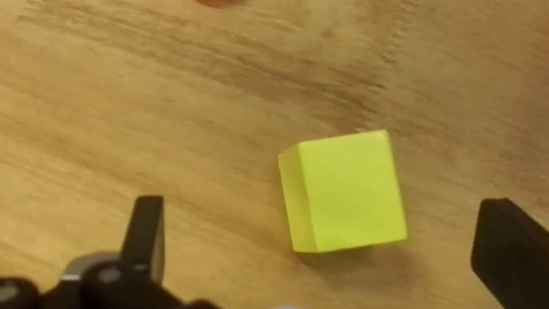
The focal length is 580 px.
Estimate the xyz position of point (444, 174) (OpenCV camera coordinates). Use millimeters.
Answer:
(58, 7, 210)

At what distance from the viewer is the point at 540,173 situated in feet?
0.695

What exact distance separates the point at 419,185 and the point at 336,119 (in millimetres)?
36

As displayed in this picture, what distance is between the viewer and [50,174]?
204mm

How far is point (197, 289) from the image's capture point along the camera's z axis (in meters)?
0.203

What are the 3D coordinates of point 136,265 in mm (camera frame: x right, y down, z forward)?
(-29, 23, 119)

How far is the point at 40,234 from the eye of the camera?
0.663ft

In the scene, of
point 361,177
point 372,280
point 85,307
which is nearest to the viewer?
point 85,307

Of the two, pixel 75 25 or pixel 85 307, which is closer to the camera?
pixel 85 307

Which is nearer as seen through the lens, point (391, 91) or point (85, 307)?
point (85, 307)

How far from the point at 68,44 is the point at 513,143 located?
16.3 centimetres

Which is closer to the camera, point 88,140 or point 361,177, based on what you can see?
point 361,177

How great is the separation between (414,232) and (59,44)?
0.145 metres

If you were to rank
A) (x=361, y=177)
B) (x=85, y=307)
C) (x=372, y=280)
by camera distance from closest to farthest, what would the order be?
(x=85, y=307) < (x=361, y=177) < (x=372, y=280)

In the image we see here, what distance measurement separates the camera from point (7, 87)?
207 millimetres

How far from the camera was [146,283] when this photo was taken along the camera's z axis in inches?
4.37

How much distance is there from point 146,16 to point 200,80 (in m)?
0.032

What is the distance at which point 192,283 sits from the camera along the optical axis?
0.203m

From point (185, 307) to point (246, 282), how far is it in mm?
109

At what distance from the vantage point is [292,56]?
0.213 m

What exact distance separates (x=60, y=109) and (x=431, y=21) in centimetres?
13.8

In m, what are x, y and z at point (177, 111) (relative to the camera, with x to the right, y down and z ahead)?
(-0.035, -0.016, 0.209)

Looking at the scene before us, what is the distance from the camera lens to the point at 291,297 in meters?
0.204
